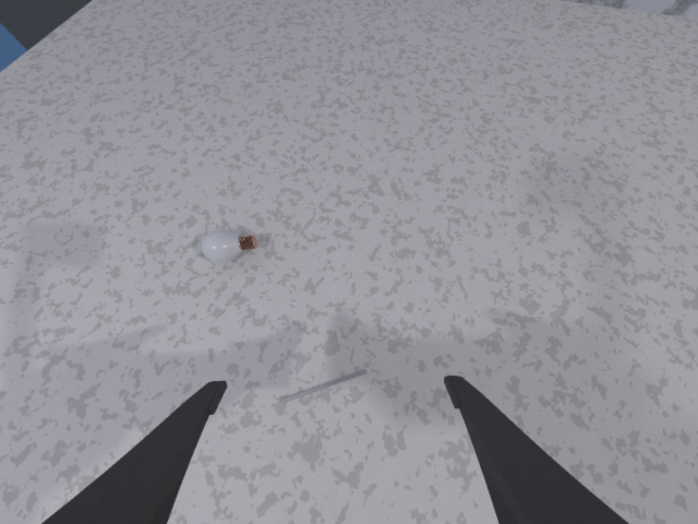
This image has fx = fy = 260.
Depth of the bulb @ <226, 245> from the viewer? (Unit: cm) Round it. The bulb @ <226, 245> lies at roughly 24 centimetres from the camera.
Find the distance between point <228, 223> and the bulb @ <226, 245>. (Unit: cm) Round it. Straight-line distance, point <228, 223> to the bulb @ <226, 245>: 5 centimetres.
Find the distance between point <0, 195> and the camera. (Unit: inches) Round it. From where the picture was taken, point <0, 195> is about 12 inches away.
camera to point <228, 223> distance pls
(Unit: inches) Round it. The camera sees point <228, 223> at a depth of 11 inches.
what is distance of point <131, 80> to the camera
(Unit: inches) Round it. In this image, the depth of point <131, 80> is roughly 15 inches.
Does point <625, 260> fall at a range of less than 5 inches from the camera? Nope.
